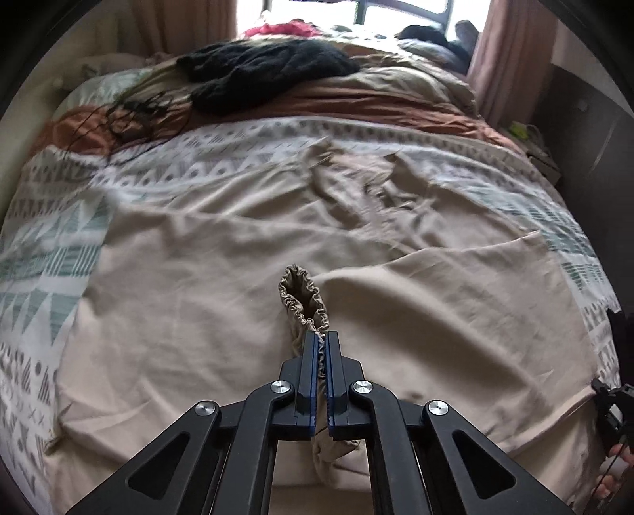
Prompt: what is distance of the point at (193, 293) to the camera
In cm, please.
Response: 20 centimetres

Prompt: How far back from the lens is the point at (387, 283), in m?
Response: 0.20 metres

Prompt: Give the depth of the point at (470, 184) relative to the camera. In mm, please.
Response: 363 millimetres

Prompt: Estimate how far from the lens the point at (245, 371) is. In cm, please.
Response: 17 centimetres

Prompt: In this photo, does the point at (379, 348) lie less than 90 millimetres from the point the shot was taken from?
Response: No

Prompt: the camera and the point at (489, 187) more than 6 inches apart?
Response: Yes

